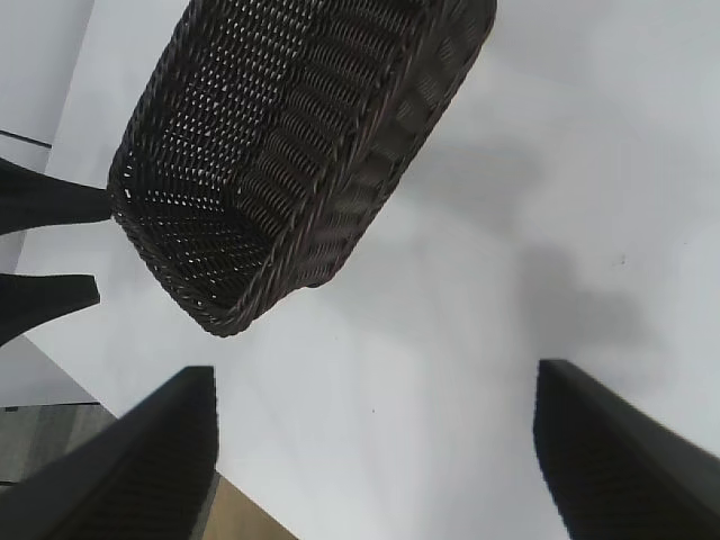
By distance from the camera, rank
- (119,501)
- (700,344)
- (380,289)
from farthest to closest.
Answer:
(380,289), (700,344), (119,501)

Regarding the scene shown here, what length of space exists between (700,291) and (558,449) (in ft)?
0.719

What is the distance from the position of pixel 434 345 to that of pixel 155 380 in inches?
11.08

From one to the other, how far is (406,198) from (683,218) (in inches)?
6.61

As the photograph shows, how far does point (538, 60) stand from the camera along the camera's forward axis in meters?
0.365

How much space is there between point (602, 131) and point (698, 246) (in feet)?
0.276

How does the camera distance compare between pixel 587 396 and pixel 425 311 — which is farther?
pixel 425 311

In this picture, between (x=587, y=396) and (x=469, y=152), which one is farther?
(x=469, y=152)

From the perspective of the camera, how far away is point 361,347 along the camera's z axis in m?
0.394

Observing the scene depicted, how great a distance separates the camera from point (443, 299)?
36.4cm

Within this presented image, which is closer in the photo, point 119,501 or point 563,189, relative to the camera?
point 119,501

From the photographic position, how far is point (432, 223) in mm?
381

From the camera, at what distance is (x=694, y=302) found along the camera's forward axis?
285 millimetres

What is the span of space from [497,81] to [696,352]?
0.661ft

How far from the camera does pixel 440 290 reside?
36.7 centimetres

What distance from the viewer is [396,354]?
1.236ft

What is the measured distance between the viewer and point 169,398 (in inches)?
4.02

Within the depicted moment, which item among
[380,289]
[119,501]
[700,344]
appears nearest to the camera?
[119,501]

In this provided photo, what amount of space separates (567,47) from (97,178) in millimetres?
495

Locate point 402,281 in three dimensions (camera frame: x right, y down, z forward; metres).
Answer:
(0.026, 0.016, 0.385)

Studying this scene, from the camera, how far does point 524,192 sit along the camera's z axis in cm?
34.9

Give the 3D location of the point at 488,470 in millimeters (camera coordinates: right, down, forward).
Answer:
(70, 120, 326)

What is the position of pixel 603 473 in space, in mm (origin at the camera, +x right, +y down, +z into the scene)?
(37, 34, 91)
